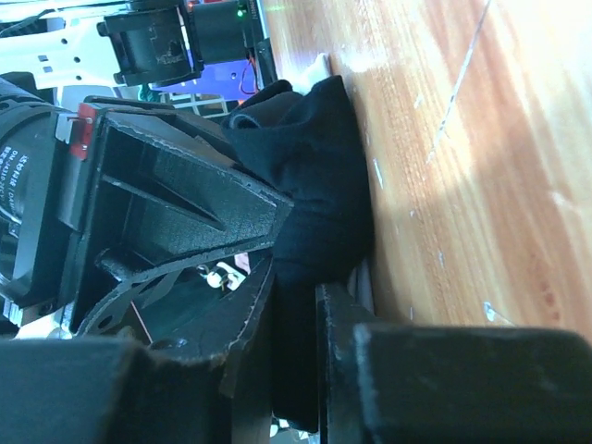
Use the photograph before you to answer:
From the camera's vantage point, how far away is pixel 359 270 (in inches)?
4.98

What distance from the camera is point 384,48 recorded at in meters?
0.084

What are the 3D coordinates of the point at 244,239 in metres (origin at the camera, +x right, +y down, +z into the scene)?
(-0.018, 0.006, 0.142)

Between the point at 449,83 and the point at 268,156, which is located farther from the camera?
the point at 268,156

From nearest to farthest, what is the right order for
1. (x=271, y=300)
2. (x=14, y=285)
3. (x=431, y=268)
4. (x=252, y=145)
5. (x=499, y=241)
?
1. (x=499, y=241)
2. (x=431, y=268)
3. (x=271, y=300)
4. (x=252, y=145)
5. (x=14, y=285)

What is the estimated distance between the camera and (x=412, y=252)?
0.092 metres

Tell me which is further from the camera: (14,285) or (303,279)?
(14,285)

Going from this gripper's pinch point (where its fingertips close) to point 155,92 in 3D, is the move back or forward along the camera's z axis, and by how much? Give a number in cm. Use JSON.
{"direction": "forward", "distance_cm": 29.2}

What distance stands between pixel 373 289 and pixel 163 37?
0.390 meters

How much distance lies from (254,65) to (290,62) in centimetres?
23.4

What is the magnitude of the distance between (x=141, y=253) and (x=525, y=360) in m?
0.157

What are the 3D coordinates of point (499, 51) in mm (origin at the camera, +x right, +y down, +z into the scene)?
(25, -21, 47)

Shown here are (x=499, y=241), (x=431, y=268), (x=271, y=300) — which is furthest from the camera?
(x=271, y=300)

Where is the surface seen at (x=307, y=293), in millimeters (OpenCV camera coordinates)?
(4, 21, 116)

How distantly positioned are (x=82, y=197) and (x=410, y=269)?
0.389 feet

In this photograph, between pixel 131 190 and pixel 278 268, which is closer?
pixel 278 268

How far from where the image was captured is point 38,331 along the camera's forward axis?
0.173 meters

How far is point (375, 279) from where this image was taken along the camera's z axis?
132mm

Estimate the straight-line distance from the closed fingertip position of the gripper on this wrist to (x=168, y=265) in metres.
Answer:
0.051

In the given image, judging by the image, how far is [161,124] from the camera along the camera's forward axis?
0.150 meters

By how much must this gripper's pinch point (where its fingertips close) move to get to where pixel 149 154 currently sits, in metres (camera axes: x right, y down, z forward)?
(-0.056, -0.043, 0.002)

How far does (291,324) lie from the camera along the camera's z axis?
11.3cm

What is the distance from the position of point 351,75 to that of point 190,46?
0.367m

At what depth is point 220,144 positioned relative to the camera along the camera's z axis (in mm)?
157

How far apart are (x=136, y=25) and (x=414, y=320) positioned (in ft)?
1.349

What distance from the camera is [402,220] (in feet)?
0.309

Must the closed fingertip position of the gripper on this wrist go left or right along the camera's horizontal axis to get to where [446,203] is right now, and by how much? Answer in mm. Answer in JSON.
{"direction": "right", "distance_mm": 26}
